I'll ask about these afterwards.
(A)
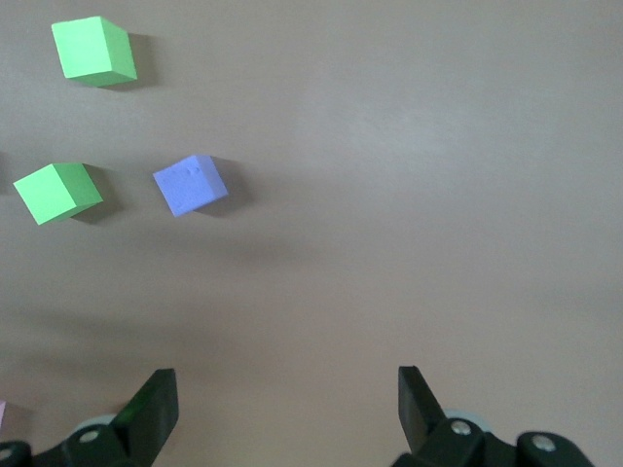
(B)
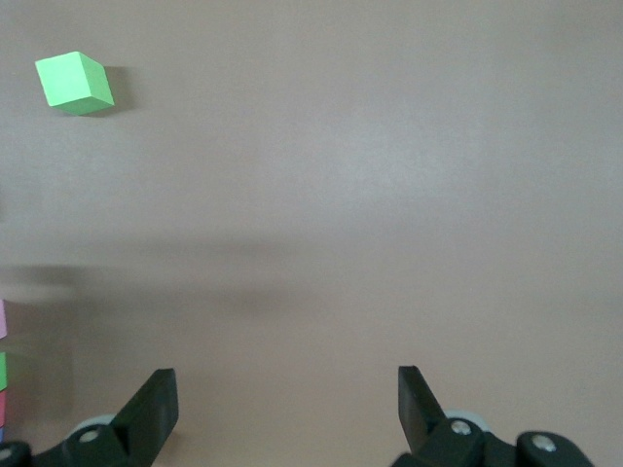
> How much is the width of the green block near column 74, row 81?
3.4 inches
